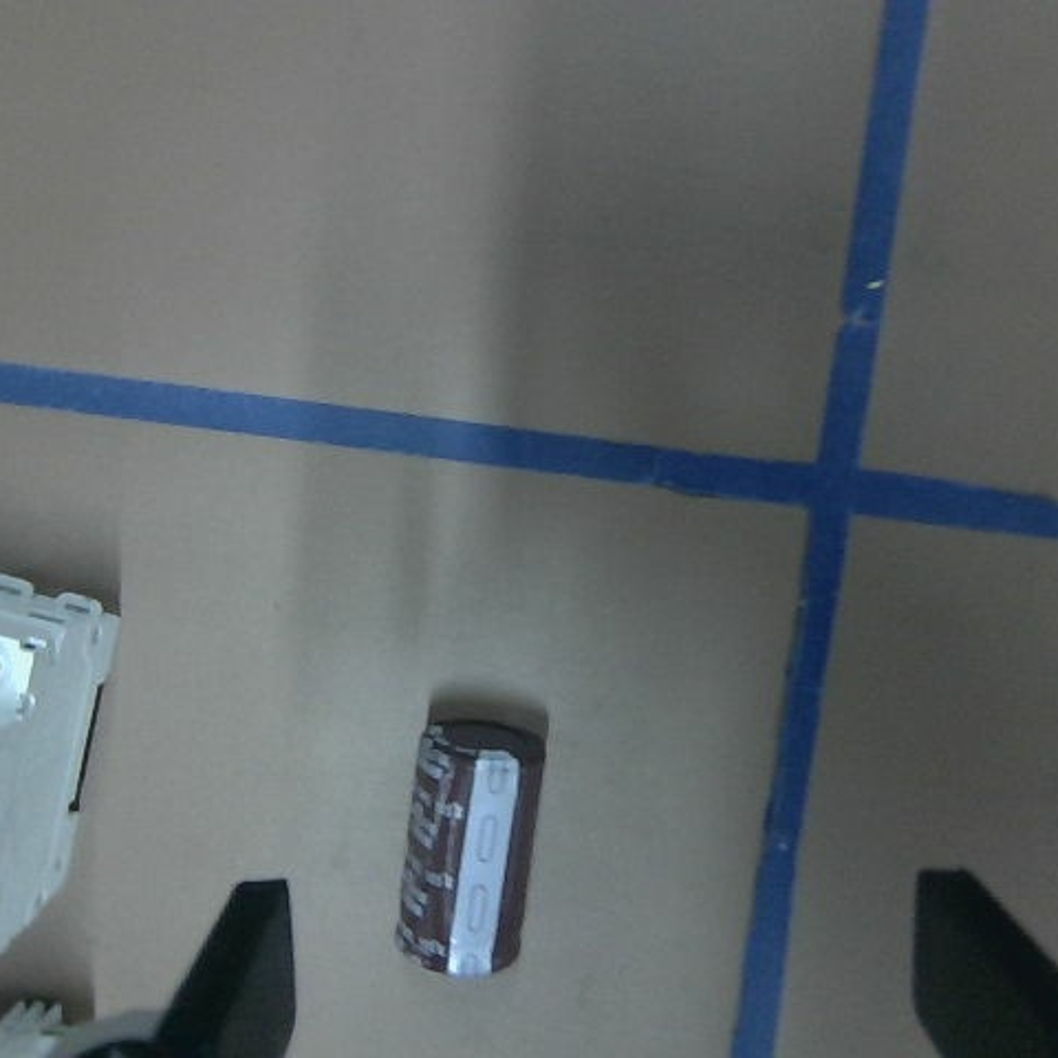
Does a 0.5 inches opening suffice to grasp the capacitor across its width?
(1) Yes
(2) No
(2) No
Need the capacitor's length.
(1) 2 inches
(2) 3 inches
(1) 2 inches
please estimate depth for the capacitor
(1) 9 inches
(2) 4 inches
(1) 9 inches
